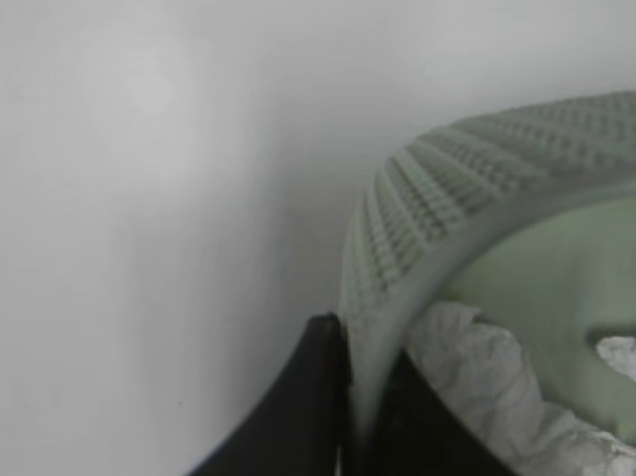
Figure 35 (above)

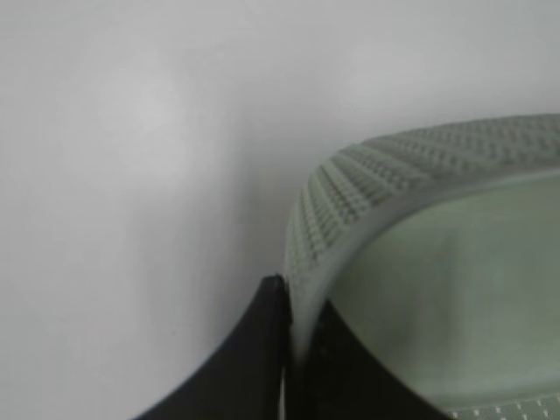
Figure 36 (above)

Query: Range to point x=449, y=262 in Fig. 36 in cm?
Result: 18.7 centimeters
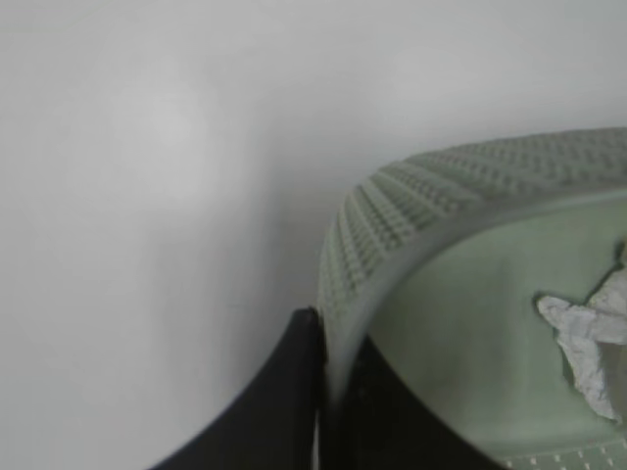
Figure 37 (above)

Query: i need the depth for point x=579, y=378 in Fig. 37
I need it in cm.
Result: 20.7 centimeters
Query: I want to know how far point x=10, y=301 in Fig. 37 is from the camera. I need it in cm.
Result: 22.8 centimeters
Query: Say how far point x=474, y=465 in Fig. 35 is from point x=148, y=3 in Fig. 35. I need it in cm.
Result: 19.6 centimeters
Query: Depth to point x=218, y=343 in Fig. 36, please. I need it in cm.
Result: 24.5 centimeters
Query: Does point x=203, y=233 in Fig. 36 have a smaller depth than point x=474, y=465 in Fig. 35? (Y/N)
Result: N
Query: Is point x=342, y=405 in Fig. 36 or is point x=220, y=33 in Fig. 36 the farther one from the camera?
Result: point x=220, y=33 in Fig. 36
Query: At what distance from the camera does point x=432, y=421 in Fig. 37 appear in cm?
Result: 7.4 centimeters
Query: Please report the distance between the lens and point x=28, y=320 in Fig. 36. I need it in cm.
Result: 23.4 centimeters
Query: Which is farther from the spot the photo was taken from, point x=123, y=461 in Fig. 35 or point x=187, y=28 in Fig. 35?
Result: point x=123, y=461 in Fig. 35
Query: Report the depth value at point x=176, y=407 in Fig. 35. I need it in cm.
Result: 24.8 centimeters
